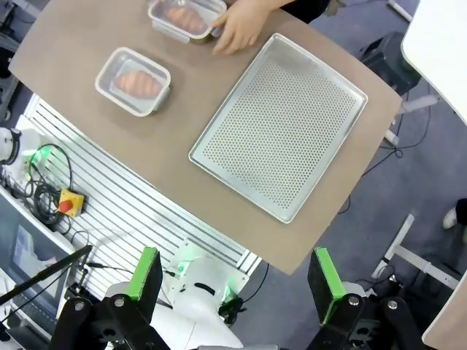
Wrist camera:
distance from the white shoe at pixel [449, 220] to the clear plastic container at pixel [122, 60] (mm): 2188
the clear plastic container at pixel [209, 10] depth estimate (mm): 620
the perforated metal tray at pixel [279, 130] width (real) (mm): 306
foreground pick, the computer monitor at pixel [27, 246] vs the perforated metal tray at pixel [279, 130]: perforated metal tray
